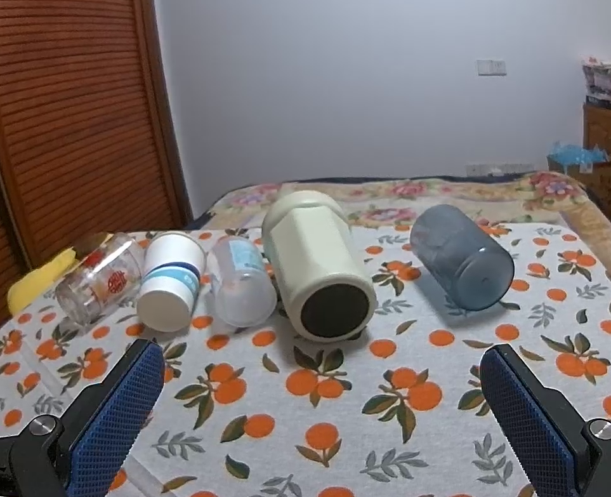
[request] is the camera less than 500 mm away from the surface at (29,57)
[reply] nope
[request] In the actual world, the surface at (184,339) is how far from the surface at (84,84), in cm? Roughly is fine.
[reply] approx. 100 cm
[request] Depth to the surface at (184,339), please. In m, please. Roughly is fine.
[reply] approx. 0.34 m
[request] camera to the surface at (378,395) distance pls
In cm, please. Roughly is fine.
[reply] approx. 26 cm
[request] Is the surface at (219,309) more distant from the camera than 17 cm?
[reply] yep
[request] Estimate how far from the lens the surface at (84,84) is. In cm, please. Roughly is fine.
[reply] approx. 95 cm
